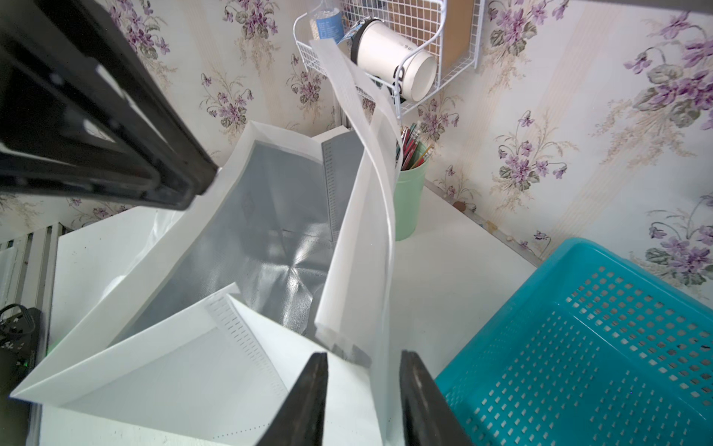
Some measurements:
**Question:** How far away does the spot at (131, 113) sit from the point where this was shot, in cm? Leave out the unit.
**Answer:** 8.5

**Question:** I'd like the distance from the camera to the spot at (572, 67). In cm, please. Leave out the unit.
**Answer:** 34.7

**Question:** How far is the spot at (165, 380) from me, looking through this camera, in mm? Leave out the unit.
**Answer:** 157

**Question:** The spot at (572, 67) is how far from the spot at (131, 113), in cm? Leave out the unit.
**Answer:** 48.9

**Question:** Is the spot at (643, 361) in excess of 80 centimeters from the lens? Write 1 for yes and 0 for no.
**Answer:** 0

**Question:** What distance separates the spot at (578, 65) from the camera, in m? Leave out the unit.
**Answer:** 0.341

